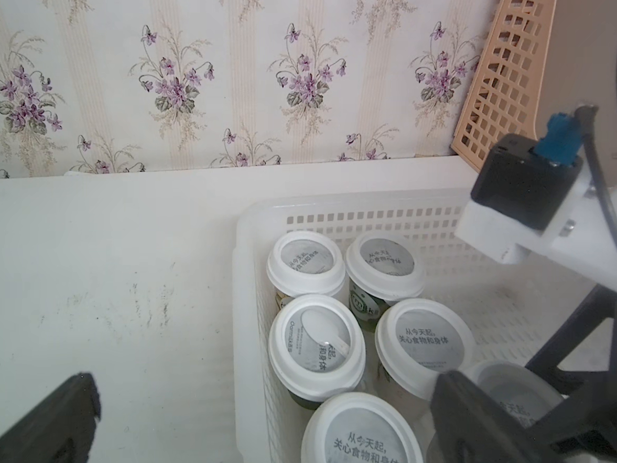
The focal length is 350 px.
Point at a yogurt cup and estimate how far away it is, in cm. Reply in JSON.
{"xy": [363, 461], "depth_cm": 20.8}
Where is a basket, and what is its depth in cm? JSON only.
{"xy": [502, 98], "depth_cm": 53.6}
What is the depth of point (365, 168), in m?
0.591
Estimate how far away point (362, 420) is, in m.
0.220
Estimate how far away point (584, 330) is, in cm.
19.0
